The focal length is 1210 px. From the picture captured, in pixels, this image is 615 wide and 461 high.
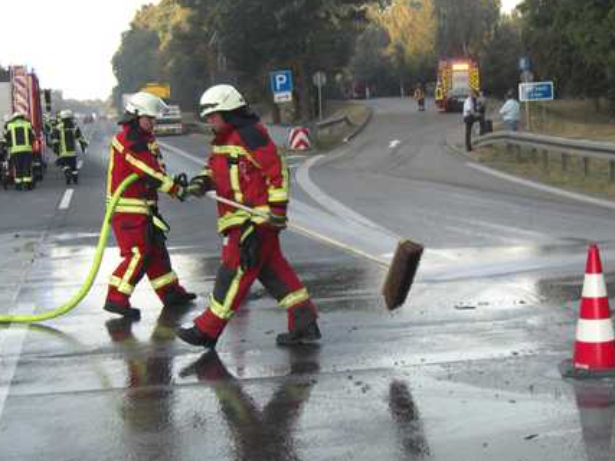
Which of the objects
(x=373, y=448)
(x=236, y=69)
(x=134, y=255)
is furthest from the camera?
(x=236, y=69)

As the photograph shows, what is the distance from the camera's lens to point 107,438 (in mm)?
6267

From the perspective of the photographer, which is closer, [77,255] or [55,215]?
[77,255]

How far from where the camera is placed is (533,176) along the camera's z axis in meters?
25.2

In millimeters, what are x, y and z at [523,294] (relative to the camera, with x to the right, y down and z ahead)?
(1832, 543, 10203)

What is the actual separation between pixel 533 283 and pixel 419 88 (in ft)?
230

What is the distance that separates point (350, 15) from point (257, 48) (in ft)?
17.6

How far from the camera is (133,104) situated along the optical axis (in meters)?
10.1

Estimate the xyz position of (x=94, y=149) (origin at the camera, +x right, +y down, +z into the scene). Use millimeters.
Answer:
(-9334, -3555, 54089)

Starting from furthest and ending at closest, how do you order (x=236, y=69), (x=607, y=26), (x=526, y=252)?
(x=236, y=69)
(x=607, y=26)
(x=526, y=252)

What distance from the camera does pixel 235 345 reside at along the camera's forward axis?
8.72 m

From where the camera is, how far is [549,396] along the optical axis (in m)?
6.64

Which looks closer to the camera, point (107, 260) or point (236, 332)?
point (236, 332)

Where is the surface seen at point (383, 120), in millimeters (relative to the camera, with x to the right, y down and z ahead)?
(4137, -5953, 65780)

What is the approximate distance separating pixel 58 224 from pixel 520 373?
13.5 meters

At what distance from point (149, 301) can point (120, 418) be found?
455cm

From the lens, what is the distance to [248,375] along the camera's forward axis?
767cm

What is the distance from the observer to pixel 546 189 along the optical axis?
2183cm

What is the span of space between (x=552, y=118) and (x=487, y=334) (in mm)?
49708

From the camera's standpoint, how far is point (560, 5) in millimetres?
58457

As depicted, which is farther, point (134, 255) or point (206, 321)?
point (134, 255)

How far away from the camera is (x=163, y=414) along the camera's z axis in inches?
266

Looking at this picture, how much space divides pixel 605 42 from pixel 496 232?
128 ft
